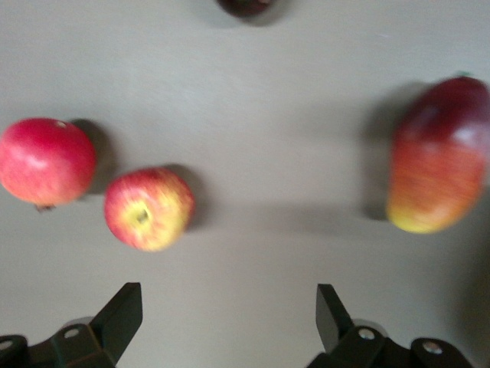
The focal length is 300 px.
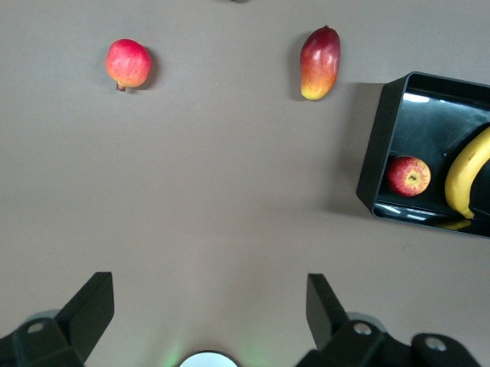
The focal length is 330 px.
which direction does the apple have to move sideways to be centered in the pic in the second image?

left

